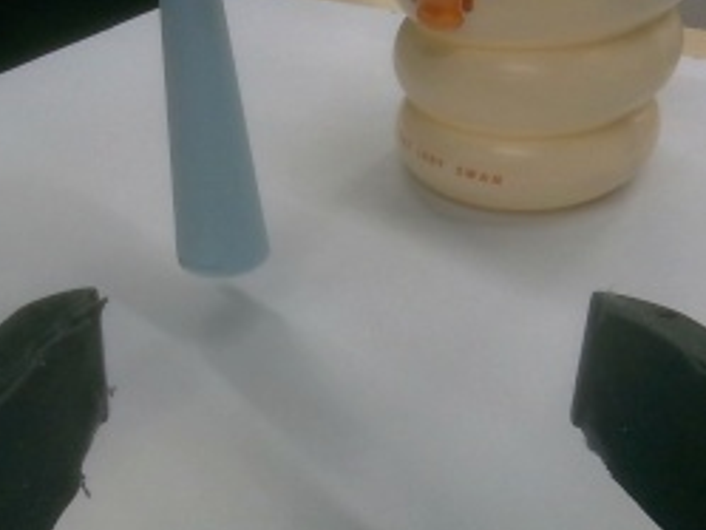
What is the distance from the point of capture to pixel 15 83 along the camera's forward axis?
39.0 cm

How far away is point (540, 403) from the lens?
0.594ft

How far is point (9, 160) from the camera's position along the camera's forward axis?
310 millimetres

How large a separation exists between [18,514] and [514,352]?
0.517ft

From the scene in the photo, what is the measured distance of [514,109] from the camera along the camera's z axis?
0.219 meters

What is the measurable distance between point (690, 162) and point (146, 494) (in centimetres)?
24.6

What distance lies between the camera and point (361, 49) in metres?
0.392

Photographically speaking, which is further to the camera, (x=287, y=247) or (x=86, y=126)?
(x=86, y=126)

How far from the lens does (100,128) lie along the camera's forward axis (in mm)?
332

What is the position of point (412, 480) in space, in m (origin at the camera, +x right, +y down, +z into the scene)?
(0.015, 0.057, 0.164)

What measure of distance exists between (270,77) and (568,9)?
20.8 cm

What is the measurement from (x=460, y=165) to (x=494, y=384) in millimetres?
89

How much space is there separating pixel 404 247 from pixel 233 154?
0.086 metres

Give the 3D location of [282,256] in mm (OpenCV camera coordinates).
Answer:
(-28, -3, 239)

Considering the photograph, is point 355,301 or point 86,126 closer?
point 355,301

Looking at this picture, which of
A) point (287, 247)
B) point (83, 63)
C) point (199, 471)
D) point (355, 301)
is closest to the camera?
point (199, 471)

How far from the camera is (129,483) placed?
165 millimetres

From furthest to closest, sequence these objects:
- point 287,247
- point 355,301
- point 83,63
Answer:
point 83,63
point 287,247
point 355,301

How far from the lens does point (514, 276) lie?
0.730 feet

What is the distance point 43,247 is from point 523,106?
0.648 ft

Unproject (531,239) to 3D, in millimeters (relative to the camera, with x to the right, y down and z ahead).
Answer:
(66, -9, 239)

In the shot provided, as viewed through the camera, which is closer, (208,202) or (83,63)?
(208,202)

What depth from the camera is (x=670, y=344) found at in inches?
3.29
